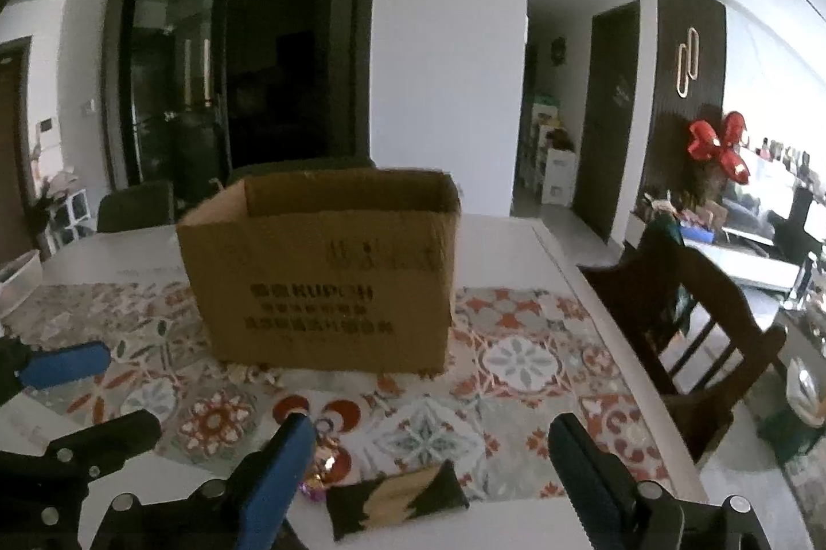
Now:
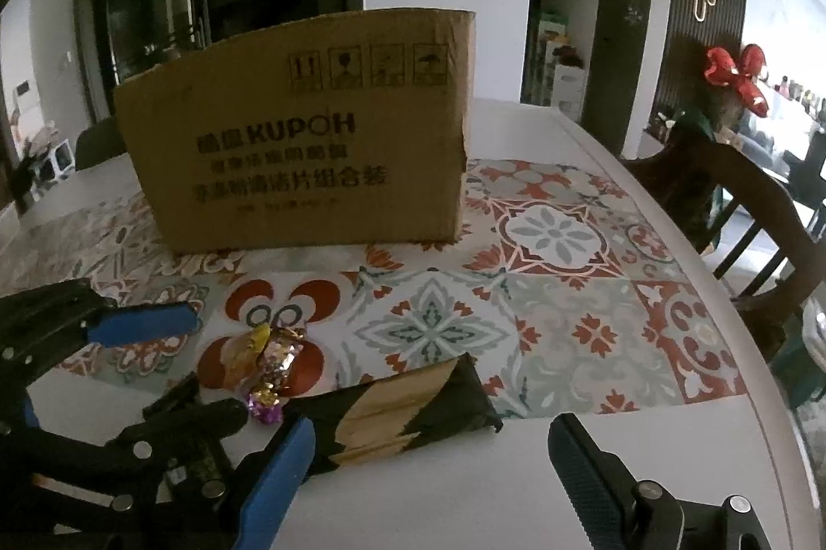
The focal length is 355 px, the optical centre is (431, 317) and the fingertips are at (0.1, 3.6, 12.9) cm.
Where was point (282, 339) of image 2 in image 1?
[325, 446]
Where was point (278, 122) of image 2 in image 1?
[316, 285]
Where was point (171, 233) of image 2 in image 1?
[222, 347]
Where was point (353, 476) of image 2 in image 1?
[371, 537]
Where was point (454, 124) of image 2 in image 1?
[443, 296]
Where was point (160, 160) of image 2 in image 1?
[220, 294]
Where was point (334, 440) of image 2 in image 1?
[361, 513]
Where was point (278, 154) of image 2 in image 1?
[315, 307]
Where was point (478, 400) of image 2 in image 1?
[454, 489]
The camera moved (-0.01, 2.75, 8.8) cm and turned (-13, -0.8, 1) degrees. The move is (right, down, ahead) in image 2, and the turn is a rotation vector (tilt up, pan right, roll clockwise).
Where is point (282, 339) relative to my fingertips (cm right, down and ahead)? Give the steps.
In image 1: (325, 446)
Lens distortion: small
Without the rotation = (325, 446) rotated by (13, 0.8, -1) degrees = (337, 362)
Shift in x = 337 − 282 = 55 px
Pixels from centre = 337 − 431 = -94 px
Depth = (focal length × move right − pixels from centre × move ahead) ÷ shift = (355 × (-0.01) − (-94) × 8.8) ÷ 55 = (-3.55 − (-827.2)) ÷ 55 = 823.65 ÷ 55 = 15.0 cm
Right of the camera ≈ -6.7 cm
Down from the camera ≈ 1.0 cm
From the fingertips = (right, down, depth) − fingertips = (-6.7, 1.0, 15.0) − (0.1, 3.6, 12.9) = (-6.8, -2.6, 2.1) cm
Would the fingertips close on that exact spot? no
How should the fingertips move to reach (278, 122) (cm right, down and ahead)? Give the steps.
In image 1: (316, 285)
Lens distortion: too large to triangulate
Estimated depth ≈ 16.1 cm
Right of the camera ≈ -8.5 cm
Down from the camera ≈ -10.8 cm
From the fingertips = (right, down, depth) − fingertips = (-8.5, -10.8, 16.1) − (0.1, 3.6, 12.9) = (-8.6, -14.4, 3.2) cm
Would the fingertips close on that exact spot? no
